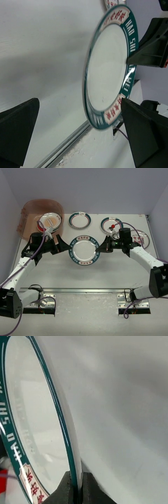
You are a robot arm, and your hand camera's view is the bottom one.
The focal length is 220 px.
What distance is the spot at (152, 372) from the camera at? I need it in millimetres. About 317 mm
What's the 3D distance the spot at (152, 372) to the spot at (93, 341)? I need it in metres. About 0.160 m
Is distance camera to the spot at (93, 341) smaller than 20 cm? No
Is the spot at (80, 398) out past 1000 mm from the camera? No
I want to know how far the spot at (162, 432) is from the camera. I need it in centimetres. About 30.2 cm
